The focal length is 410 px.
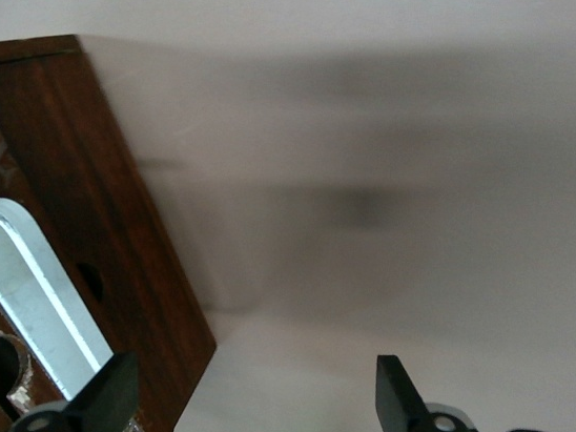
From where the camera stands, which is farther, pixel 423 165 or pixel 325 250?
pixel 325 250

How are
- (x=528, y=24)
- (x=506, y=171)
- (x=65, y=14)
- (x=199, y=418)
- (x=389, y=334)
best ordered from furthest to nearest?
(x=199, y=418) → (x=389, y=334) → (x=65, y=14) → (x=506, y=171) → (x=528, y=24)

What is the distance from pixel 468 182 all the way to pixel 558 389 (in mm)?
237

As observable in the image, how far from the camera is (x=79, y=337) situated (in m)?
0.26

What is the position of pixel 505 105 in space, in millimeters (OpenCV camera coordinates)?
(147, -75, 276)

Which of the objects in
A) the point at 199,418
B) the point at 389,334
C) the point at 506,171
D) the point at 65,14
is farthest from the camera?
the point at 199,418

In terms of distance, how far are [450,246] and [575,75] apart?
15.0 cm

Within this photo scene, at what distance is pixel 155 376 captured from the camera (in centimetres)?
38.0

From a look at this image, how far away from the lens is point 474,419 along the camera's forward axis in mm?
438

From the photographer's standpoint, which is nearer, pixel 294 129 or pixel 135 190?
pixel 294 129

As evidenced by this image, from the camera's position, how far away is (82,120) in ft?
1.07

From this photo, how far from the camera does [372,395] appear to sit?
18.19 inches

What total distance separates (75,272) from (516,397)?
1.386 feet

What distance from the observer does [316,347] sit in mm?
446

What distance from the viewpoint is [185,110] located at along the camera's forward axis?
1.120 ft

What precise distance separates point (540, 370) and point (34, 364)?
42.1 cm

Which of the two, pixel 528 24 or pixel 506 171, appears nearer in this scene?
pixel 528 24

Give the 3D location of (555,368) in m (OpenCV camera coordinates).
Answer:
(0.246, 0.140, 0.377)

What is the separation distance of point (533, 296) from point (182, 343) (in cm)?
33.4

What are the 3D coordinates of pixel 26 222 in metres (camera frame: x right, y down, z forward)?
(-0.150, 0.004, 0.230)

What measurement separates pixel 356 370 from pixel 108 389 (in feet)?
1.21

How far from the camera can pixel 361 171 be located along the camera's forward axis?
32.8 centimetres

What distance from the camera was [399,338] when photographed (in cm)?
40.8
